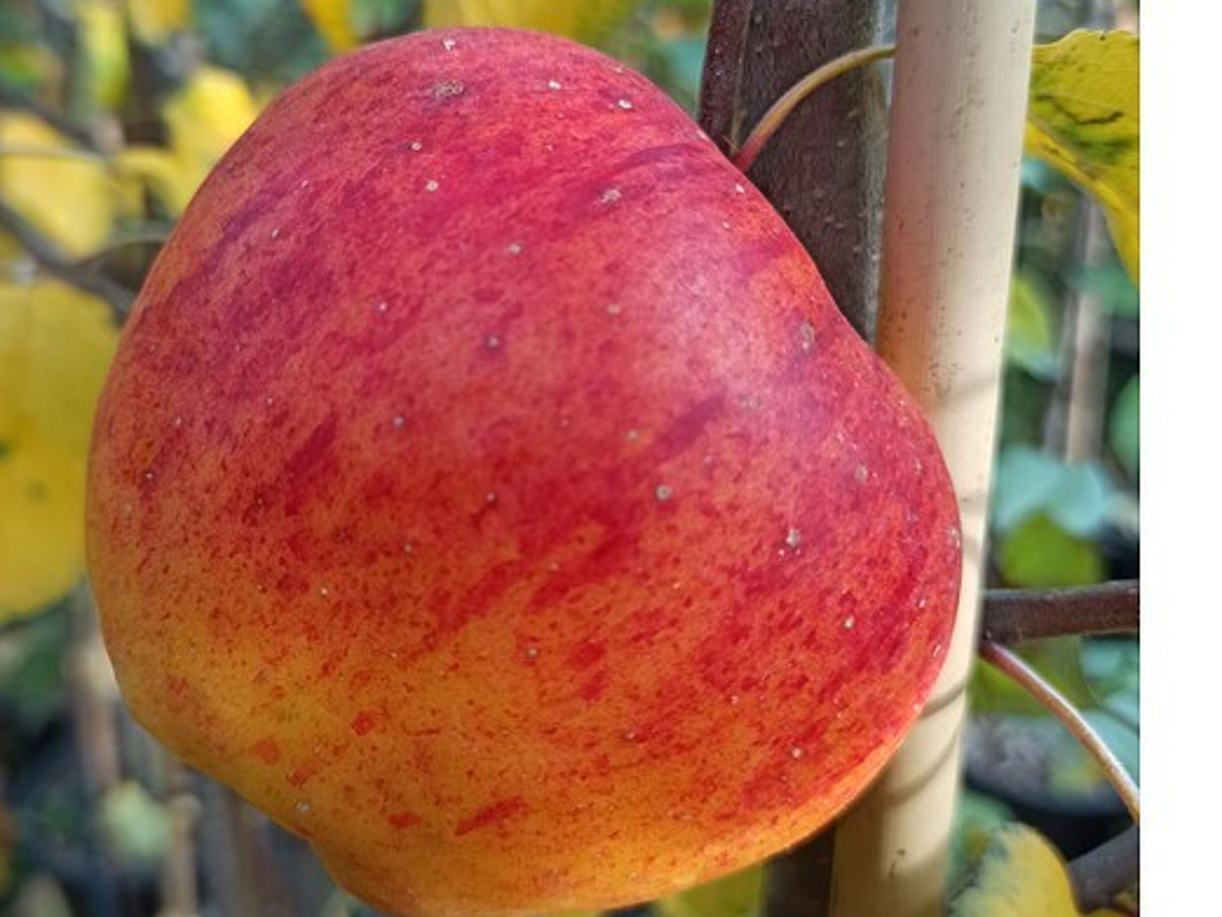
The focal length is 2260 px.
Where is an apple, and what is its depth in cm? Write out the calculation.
Location: (510, 493)
Edge pixels: (249, 134), (770, 852)
Span in pixels = sqrt((770 - 249)^2 + (852 - 134)^2) = 887 px
Actual span: about 8.4 cm
Distance = focal length * actual span / span in pixels = 2260 * 8.4 / 887 = 21.4 cm
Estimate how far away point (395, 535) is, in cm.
20.8
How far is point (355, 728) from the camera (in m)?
0.216
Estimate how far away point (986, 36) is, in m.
0.229
